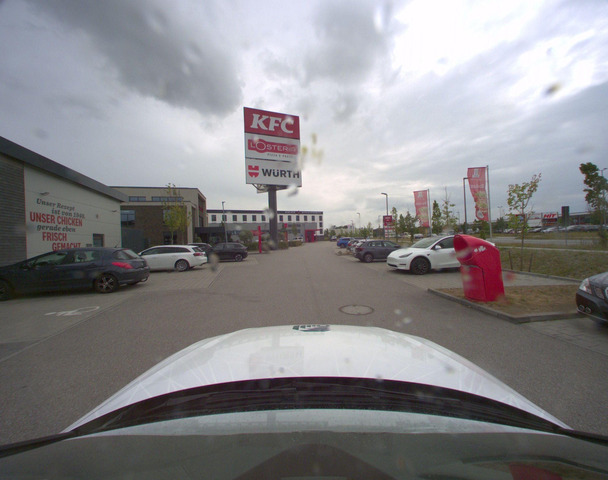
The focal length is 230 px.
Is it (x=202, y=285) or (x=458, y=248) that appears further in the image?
(x=202, y=285)

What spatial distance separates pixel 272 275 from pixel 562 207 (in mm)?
24016

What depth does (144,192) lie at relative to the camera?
106ft

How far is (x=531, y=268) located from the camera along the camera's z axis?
1302cm

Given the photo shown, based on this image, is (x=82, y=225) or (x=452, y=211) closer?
(x=82, y=225)

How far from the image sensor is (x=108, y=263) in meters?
7.34

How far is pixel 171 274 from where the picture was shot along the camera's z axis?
1150 cm

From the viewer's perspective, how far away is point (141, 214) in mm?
29033

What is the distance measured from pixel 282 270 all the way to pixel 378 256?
6.53 metres

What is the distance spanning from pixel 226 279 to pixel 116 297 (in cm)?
346

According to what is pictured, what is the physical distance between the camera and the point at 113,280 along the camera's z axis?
7360 mm

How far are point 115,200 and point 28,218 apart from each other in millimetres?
7989

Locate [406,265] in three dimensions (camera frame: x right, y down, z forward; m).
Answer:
(4.04, 1.11, 9.37)

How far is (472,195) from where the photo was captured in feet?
54.1

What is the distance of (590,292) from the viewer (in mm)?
3698

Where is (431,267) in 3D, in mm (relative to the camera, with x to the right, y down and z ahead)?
(5099, 1171, 9404)

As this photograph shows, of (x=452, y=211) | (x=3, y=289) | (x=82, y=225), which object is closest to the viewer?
(x=3, y=289)

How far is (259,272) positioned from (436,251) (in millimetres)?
8035

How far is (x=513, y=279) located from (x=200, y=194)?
3860 centimetres

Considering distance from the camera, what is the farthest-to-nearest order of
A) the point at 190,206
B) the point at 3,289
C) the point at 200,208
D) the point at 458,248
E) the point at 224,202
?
the point at 200,208
the point at 190,206
the point at 224,202
the point at 3,289
the point at 458,248

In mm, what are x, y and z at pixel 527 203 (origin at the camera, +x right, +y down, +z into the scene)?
(12475, -1992, 12930)

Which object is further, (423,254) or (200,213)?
(200,213)

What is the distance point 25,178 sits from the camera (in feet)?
35.6
